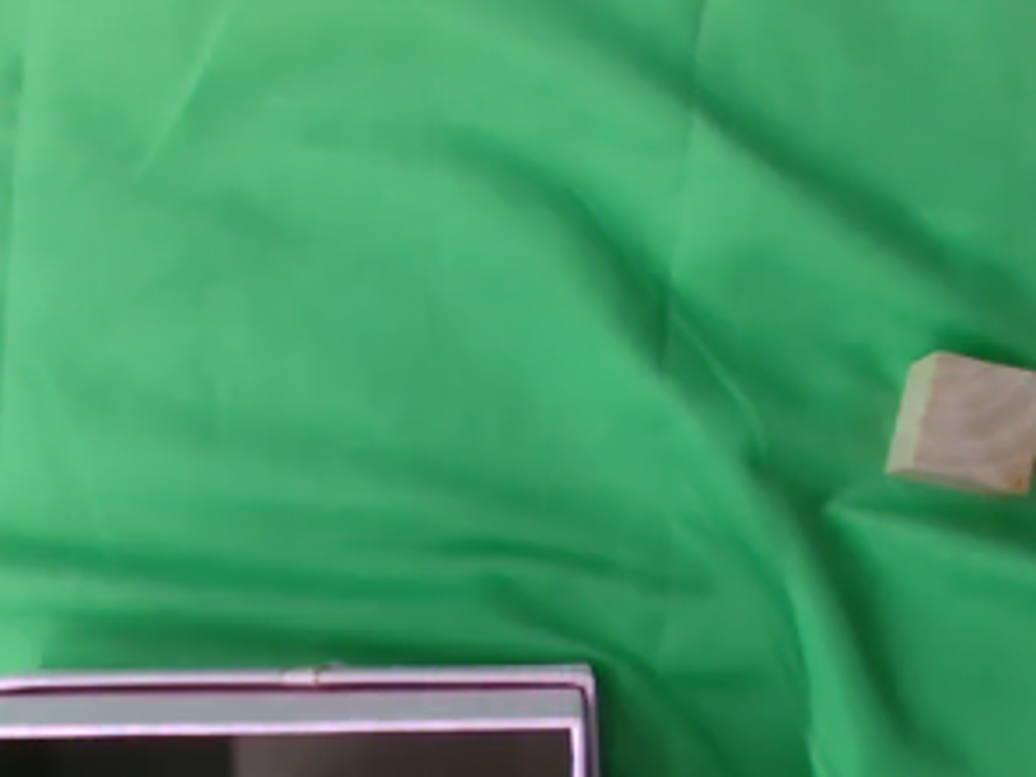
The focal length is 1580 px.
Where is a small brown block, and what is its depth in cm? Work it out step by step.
Position in the image: (974, 404)
Opposite edges: (955, 489), (984, 363)
Apparent span = √((984 - 955)² + (489 - 363)²) = 129 px
True span ≈ 3.3 cm
Distance from the camera = focal length × true span / apparent span = 1580 × 3.3 / 129 = 40.4 cm
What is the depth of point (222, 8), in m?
0.42
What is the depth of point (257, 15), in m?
0.42
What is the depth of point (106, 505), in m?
0.42
